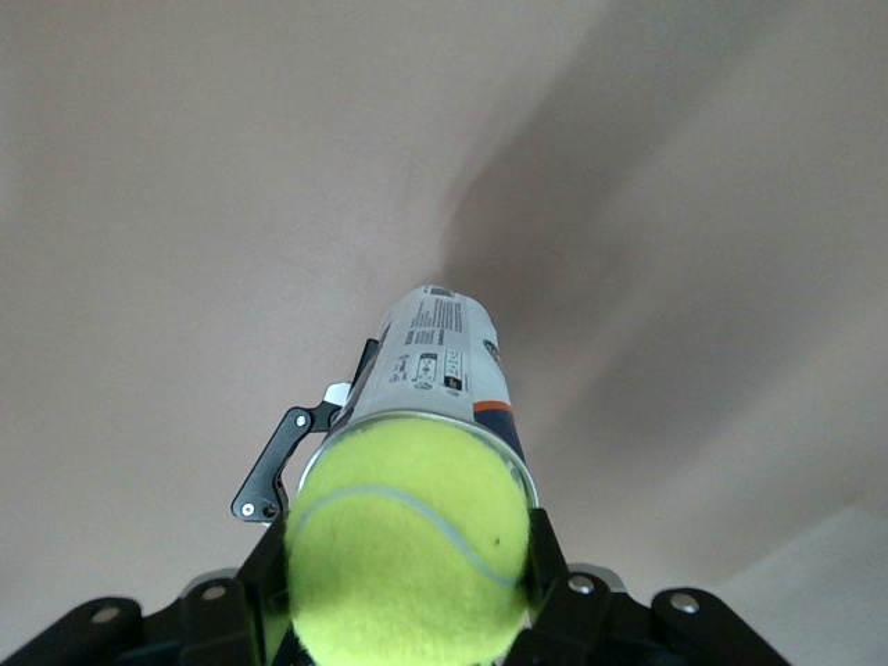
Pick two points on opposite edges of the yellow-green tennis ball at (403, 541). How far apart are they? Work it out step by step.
Real size ≈ 6.1 cm
Edge pixels: (286, 541), (527, 541)
Size in the image = 527 − 286 = 241 px
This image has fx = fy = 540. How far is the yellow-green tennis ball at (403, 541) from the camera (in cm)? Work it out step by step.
Depth = focal length × real size ÷ size in the image = 540 × 6.1 ÷ 241 = 13.7 cm
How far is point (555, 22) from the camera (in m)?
0.308
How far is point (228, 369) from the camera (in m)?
0.489
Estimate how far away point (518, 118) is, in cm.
34.0
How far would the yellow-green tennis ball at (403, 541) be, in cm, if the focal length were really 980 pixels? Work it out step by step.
Depth = focal length × real size ÷ size in the image = 980 × 6.1 ÷ 241 = 24.8 cm
